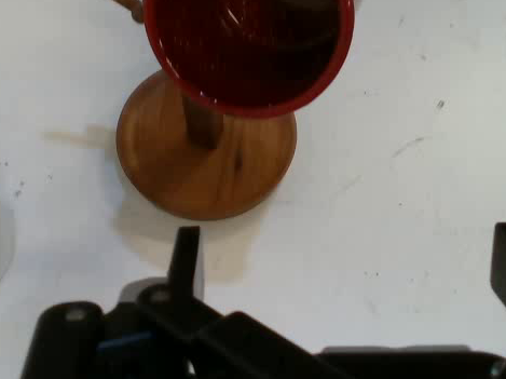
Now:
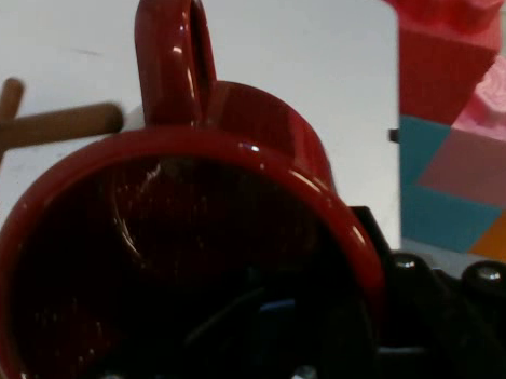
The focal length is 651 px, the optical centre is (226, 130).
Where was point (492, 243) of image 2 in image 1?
out of view
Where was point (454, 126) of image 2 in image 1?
out of view
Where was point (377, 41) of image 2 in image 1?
out of view
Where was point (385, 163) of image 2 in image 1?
out of view
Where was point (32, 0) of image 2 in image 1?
out of view
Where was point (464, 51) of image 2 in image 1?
out of view
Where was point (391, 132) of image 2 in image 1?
out of view
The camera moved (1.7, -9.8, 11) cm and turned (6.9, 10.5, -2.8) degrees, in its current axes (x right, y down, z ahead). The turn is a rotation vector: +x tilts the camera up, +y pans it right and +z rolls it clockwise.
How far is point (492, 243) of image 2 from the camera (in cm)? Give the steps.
Same point in image 1: out of view, so can't triangulate
Depth ≈ 115.7 cm
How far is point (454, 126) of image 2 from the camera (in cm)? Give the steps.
Same point in image 1: out of view, so can't triangulate
Depth ≈ 95.2 cm
